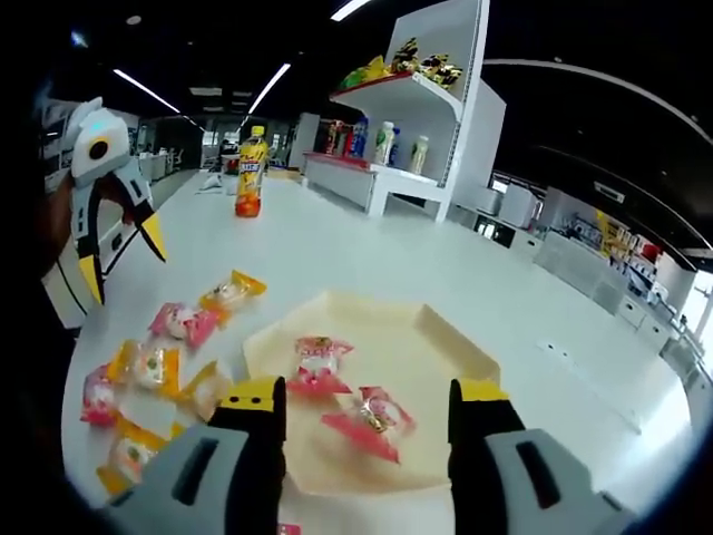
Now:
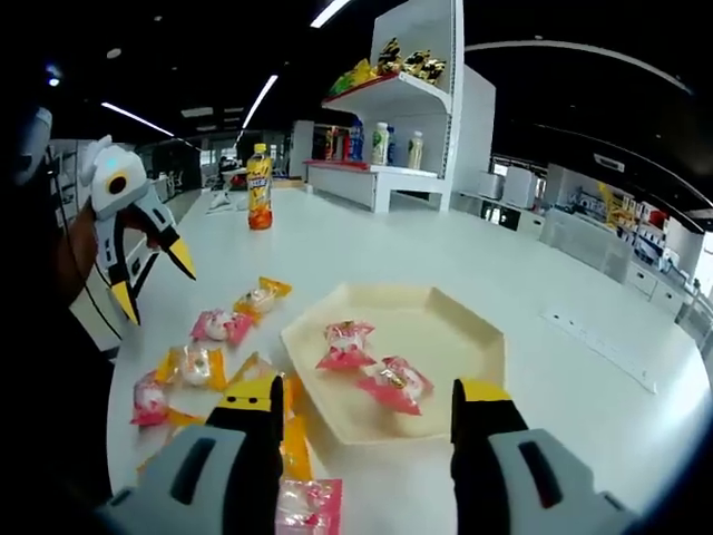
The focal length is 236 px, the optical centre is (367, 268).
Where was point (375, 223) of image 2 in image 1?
[367, 226]
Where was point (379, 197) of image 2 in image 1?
[375, 199]
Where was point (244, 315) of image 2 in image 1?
[209, 314]
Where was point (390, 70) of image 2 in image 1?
[404, 69]
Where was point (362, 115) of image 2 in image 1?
[369, 112]
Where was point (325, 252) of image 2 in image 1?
[310, 250]
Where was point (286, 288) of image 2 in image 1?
[260, 287]
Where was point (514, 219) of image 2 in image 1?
[507, 236]
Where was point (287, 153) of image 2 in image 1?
[290, 144]
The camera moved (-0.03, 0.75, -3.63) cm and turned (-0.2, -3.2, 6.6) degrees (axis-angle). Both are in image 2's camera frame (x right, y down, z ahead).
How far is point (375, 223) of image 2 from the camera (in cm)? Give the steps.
Same point in image 1: (367, 226)
Lens distortion: small
With the camera's turn undone = (367, 226) rotated by (0.2, 3.2, -6.6) degrees = (375, 225)
Shift in y = 225 − 223 = 2 px, too small to triangulate
Depth ≈ 67.4 cm
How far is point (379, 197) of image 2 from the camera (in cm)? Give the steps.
Same point in image 1: (375, 199)
Lens distortion: small
With the camera's turn undone = (375, 199) rotated by (0.2, 3.2, -6.6) degrees = (380, 197)
Shift in x = 380 − 379 = 1 px, too small to triangulate
Depth ≈ 77.5 cm
